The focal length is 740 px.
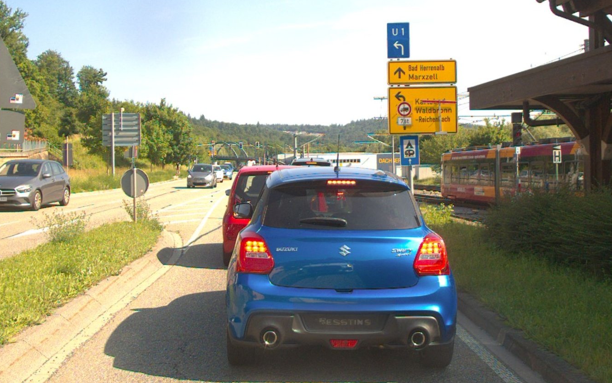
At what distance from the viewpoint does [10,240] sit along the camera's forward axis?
1420cm

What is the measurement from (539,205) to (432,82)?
28.3 ft

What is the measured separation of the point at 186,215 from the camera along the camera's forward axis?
21.1 m

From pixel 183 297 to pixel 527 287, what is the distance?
386 cm

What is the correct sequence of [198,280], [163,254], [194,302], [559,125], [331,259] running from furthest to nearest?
[559,125]
[163,254]
[198,280]
[194,302]
[331,259]

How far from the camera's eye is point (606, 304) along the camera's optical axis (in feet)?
23.8

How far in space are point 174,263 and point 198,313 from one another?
12.4 ft

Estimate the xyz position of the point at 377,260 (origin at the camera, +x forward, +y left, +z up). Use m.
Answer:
(5.28, -0.51, -0.47)

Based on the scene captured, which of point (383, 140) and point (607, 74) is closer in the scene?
point (607, 74)

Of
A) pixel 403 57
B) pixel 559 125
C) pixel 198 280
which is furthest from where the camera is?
pixel 403 57

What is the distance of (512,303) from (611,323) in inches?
50.8

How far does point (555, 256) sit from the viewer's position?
10.3m

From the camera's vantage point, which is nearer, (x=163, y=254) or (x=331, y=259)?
(x=331, y=259)

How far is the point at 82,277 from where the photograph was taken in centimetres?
851

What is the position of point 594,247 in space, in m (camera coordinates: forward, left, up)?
(8.79, -3.37, -0.62)

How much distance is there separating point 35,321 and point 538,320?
434 cm

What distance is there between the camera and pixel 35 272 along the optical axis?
8552mm

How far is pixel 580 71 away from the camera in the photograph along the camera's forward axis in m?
10.5

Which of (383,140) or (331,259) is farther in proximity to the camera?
(383,140)

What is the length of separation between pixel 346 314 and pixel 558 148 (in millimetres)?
27104

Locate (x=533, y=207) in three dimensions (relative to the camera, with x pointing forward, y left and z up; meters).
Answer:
(11.18, -3.39, -0.23)

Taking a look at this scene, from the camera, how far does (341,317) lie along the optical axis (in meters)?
5.20

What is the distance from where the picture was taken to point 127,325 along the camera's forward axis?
7.09m
